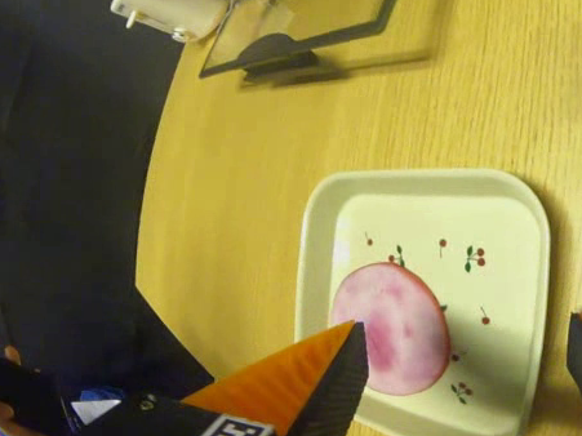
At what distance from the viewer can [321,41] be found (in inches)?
8.13

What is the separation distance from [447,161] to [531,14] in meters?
0.094

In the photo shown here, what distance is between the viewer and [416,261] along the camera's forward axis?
0.189m

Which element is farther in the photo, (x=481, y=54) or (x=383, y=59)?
(x=383, y=59)

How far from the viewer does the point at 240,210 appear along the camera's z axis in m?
0.357

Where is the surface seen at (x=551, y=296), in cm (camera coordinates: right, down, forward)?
(9.8, 3.9, 13.5)

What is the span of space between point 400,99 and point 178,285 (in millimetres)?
372

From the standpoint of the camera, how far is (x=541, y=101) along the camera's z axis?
0.471 ft

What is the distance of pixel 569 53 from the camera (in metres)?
0.132

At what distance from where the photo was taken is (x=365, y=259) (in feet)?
0.716

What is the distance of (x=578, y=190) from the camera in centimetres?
12.9

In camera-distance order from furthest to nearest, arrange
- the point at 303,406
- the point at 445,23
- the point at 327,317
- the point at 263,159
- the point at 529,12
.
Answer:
the point at 263,159
the point at 327,317
the point at 445,23
the point at 529,12
the point at 303,406

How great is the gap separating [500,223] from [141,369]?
1.220 metres

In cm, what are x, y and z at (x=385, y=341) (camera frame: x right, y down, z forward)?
(4.1, 6.9, 19.2)

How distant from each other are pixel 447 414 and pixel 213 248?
28.0 cm

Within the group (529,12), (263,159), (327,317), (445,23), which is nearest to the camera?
(529,12)

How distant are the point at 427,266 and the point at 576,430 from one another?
0.110 meters

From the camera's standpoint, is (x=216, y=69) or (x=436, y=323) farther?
(x=216, y=69)

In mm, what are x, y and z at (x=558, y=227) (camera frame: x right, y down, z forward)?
(102, 7, 136)

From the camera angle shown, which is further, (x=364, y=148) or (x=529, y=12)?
(x=364, y=148)

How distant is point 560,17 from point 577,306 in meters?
0.148

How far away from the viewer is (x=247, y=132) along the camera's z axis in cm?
37.0

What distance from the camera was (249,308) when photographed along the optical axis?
331mm
